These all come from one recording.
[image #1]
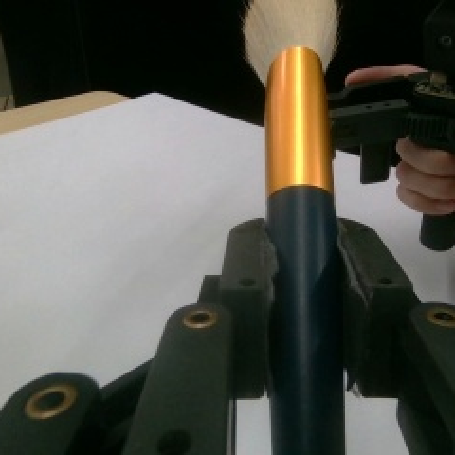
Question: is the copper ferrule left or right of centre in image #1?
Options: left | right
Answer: right

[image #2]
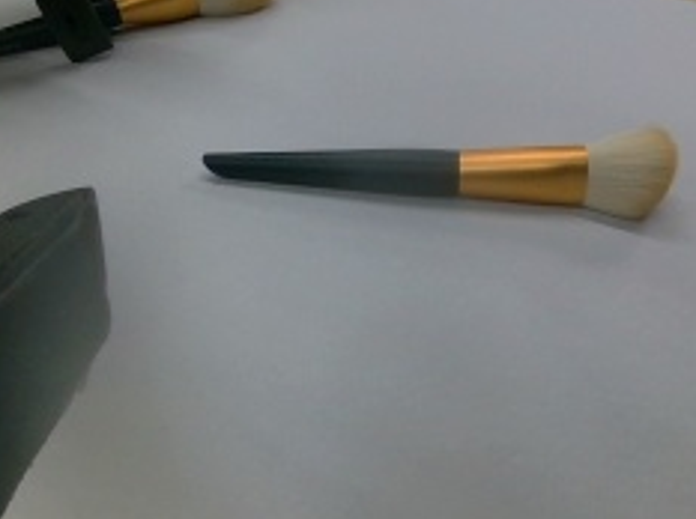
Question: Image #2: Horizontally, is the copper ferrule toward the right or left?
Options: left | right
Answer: right

